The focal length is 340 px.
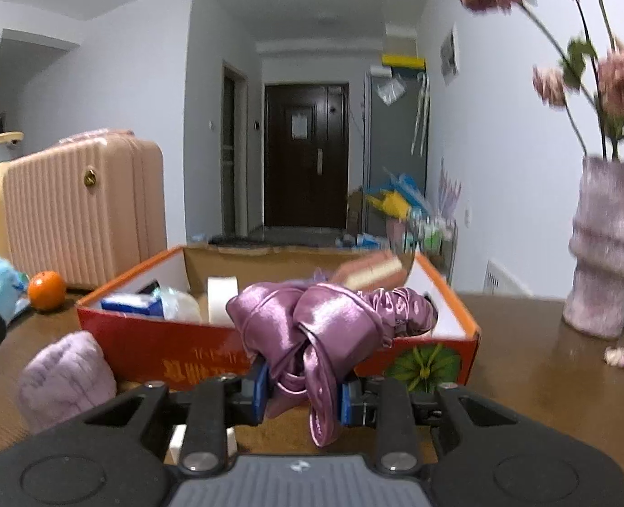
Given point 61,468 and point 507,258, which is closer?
point 61,468

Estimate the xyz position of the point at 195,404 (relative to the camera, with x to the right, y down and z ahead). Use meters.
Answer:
(-0.029, 0.037, 0.075)

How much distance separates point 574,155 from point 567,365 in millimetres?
706

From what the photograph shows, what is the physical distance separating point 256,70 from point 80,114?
7.894ft

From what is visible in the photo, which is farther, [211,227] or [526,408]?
[211,227]

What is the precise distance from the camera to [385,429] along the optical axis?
0.220ft

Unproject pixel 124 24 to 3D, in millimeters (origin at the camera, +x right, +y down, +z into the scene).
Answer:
(-1710, -2212, 2252)

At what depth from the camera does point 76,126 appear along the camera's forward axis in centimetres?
254.4

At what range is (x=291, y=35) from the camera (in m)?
3.738

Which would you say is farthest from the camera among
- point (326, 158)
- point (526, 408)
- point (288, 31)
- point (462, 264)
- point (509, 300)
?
point (326, 158)

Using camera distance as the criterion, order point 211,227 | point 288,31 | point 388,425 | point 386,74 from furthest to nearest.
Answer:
point 288,31 > point 211,227 > point 386,74 > point 388,425

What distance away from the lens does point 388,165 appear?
2.796 meters

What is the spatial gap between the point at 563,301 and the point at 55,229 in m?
0.837

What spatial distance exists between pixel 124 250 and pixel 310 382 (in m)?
0.420

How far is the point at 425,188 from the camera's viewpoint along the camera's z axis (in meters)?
2.792

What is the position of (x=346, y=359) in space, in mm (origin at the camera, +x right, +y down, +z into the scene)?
(11, 34, 104)

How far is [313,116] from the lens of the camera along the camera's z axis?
4432 mm

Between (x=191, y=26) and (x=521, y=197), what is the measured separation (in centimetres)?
275.5

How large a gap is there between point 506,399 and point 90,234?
21.10 inches

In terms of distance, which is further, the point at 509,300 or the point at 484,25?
the point at 484,25

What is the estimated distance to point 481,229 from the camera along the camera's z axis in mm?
1438

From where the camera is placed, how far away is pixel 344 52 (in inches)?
158.31

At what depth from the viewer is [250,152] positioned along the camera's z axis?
4.139 metres
